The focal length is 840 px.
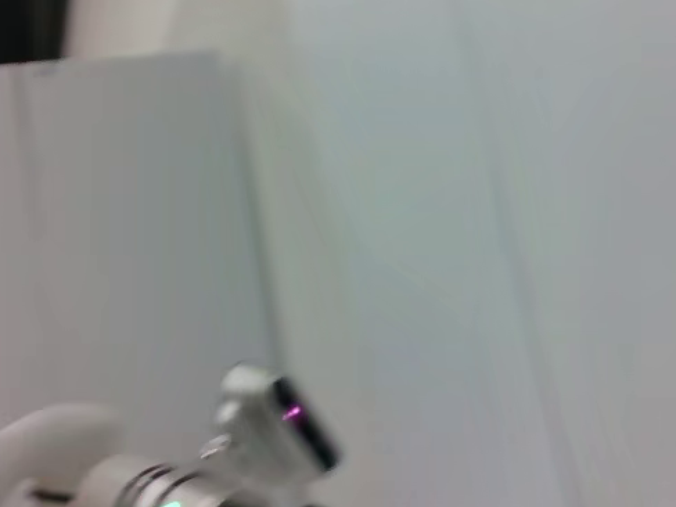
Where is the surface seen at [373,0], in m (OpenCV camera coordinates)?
(0.040, -0.289, 0.953)

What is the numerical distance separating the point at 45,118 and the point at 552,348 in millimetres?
1100

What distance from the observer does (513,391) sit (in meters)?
0.799

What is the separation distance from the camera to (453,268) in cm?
86.9

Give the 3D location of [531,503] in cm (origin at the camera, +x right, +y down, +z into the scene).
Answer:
(18.4, 23.7, 79.6)

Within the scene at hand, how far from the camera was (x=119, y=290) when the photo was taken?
4.821 feet

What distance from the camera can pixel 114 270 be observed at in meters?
1.476

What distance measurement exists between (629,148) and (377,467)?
0.652m

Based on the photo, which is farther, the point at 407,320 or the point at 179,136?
the point at 179,136

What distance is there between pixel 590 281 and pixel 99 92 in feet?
3.682

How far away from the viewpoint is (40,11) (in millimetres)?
3893

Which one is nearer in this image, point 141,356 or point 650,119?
point 650,119

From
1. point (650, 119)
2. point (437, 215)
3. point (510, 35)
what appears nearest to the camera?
point (650, 119)

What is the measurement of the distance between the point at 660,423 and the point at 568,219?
17.5 centimetres

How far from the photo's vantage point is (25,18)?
4.142 meters

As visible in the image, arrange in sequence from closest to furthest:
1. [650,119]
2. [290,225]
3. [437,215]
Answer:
[650,119] < [437,215] < [290,225]

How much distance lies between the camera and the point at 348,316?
3.766 feet

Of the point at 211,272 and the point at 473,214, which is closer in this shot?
the point at 473,214

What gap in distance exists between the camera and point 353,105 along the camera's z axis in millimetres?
1037

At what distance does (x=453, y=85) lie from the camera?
820mm

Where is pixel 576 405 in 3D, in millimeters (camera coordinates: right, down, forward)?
(204, 130, 711)

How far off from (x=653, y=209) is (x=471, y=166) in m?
0.242

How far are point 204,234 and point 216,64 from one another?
1.092 ft
